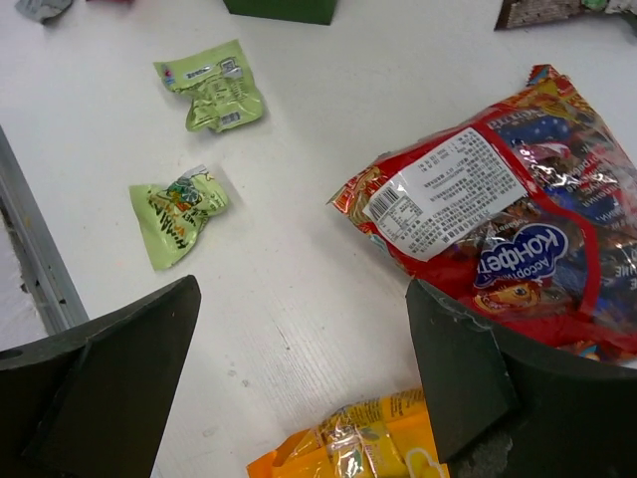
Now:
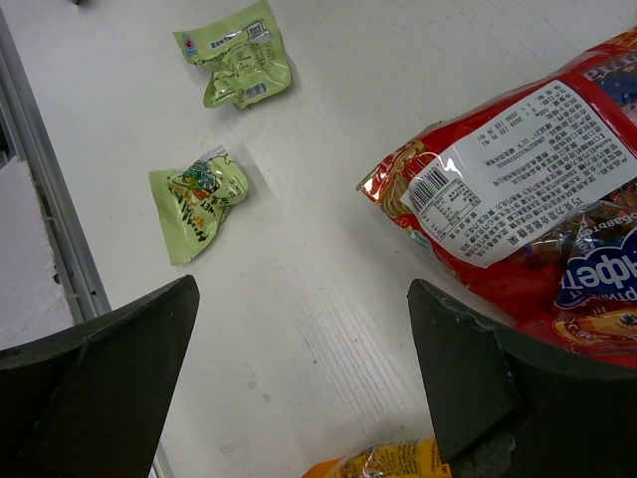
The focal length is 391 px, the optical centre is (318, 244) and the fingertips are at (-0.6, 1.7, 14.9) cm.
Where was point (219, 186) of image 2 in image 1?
[201, 200]
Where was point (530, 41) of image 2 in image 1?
[450, 93]
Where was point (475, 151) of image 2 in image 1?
[416, 176]
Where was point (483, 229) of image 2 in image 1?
[424, 232]
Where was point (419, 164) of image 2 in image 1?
[377, 185]
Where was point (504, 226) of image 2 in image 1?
[439, 229]
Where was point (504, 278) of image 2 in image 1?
[439, 268]
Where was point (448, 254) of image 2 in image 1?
[399, 251]
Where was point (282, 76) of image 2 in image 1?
[256, 107]
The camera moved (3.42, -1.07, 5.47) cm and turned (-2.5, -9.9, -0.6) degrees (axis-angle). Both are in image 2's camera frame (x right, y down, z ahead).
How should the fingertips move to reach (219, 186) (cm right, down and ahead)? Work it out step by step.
In image 1: (201, 200)
Lens distortion: small
With the camera's turn undone = (201, 200) rotated by (2.5, 9.9, 0.6) degrees = (272, 184)
Parallax in x = 272 - 219 = 53 px
Pixels from centre = 272 - 318 = -46 px
Depth = (focal length × move right - pixels from centre × move ahead) / parallax = (391 × 3.42 - (-46) × 5.47) / 53 = (1337.22 - (-251.62)) / 53 = 1588.84 / 53 = 30.0 cm
Right of the camera = (x - centre x) × depth / focal length = (219 - 318) × 30.0 / 391 = -7.6 cm
Down from the camera = (y - centre y) × depth / focal length = (186 - 244) × 30.0 / 391 = -4.5 cm
From the fingertips = (right, down, depth) - fingertips = (-7.6, -4.5, 30.0) - (-0.6, 1.7, 14.9) = (-7.0, -6.2, 15.1) cm
Between the fingers? no
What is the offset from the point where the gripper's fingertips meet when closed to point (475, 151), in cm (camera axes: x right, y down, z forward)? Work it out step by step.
In image 1: (416, 176)
Lens distortion: small
With the camera's turn undone = (416, 176) rotated by (2.5, 9.9, 0.6) degrees = (494, 155)
Parallax in x = 494 - 475 = 19 px
Pixels from centre = 494 - 318 = 176 px
Depth = (focal length × move right - pixels from centre × move ahead) / parallax = (391 × 3.42 - 176 × 5.47) / 19 = (1337.22 - 962.72) / 19 = 374.5 / 19 = 19.7 cm
Right of the camera = (x - centre x) × depth / focal length = (475 - 318) × 19.7 / 391 = 7.9 cm
Down from the camera = (y - centre y) × depth / focal length = (151 - 244) × 19.7 / 391 = -4.7 cm
From the fingertips = (right, down, depth) - fingertips = (7.9, -4.7, 19.7) - (-0.6, 1.7, 14.9) = (8.5, -6.4, 4.8) cm
Between the fingers? no
